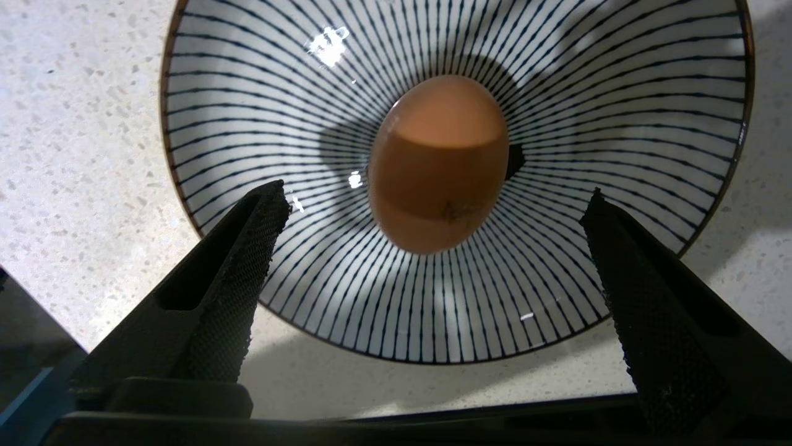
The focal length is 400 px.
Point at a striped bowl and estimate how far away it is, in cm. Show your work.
Position in the image: (247, 80)
Endpoints: (175, 182), (726, 182)
Span in pixels = 726 - 175 = 551 px
Actual span ~ 18.5 cm
Depth = focal length * actual span / span in pixels = 400 * 18.5 / 551 = 13.4 cm
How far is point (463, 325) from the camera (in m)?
0.189
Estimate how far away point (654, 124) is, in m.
0.135
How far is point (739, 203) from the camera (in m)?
0.174
